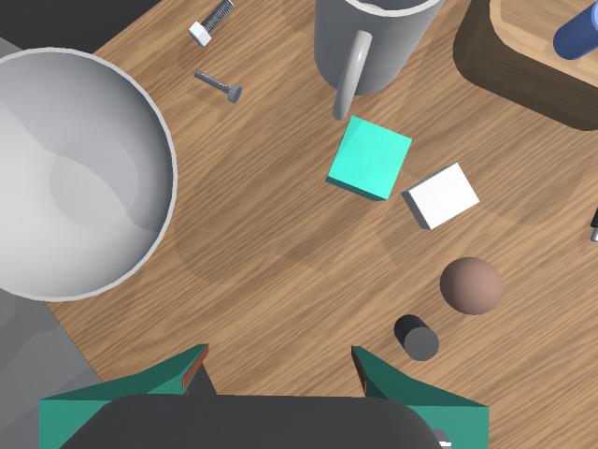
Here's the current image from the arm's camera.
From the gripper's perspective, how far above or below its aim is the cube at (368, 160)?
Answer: up: 98 mm
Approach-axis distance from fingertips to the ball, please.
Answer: 87 mm
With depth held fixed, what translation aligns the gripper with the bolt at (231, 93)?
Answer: left: 45 mm, up: 154 mm
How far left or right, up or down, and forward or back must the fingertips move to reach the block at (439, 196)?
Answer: right: 112 mm, up: 74 mm, forward: 104 mm
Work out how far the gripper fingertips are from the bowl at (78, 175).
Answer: 234 mm
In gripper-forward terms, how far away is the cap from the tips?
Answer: 97 mm
